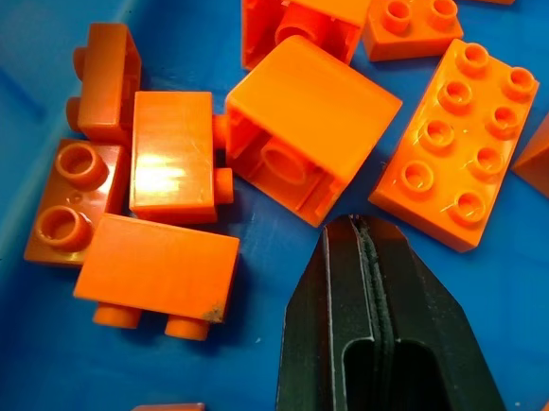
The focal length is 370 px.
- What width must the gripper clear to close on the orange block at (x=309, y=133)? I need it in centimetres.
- 3.3 centimetres
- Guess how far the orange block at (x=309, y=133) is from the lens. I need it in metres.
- 0.082 metres
